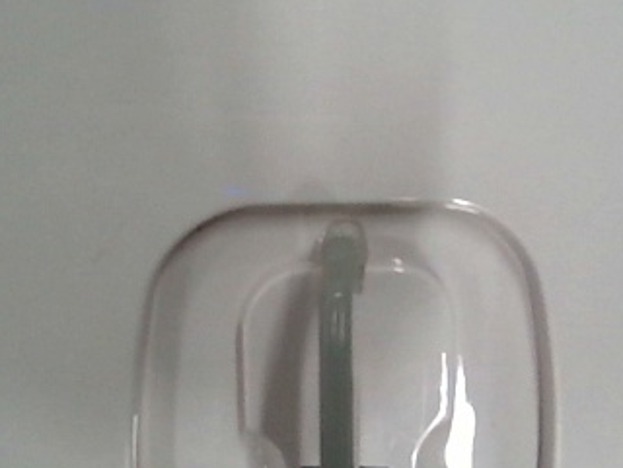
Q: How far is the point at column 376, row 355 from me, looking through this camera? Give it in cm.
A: 17.5
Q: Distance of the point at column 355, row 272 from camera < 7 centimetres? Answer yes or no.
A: no
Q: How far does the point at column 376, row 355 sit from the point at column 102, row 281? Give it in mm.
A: 63
